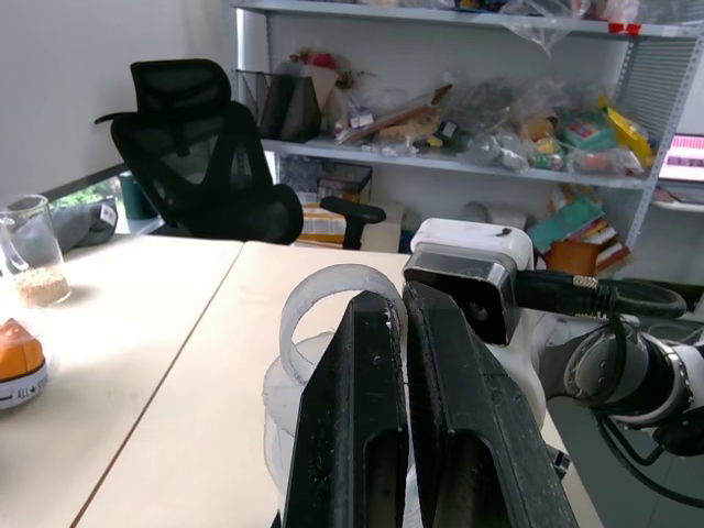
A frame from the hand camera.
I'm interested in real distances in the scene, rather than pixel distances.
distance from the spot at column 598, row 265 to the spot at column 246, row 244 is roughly 1303 mm
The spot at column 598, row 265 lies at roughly 1506 mm from the camera.
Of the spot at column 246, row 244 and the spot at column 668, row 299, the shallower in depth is the spot at column 668, row 299.
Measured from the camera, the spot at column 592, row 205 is 1514 mm away.
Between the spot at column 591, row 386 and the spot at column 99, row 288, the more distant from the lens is the spot at column 99, row 288.
